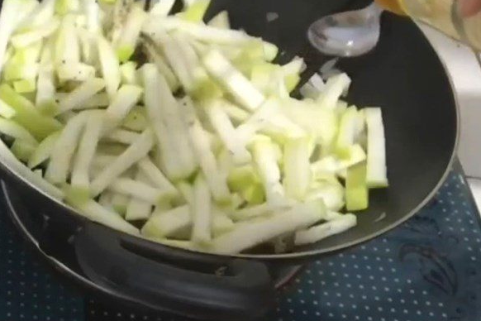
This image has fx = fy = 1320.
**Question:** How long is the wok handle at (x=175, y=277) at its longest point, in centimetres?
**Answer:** 11.2 centimetres

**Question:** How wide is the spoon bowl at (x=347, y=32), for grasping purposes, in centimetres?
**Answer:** 3.1 centimetres

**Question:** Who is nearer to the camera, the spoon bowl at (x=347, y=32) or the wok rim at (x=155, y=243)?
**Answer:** the wok rim

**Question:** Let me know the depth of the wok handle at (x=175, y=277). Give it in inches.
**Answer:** 28.0 inches

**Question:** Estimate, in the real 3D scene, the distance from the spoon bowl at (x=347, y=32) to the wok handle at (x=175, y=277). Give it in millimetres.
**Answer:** 276 millimetres

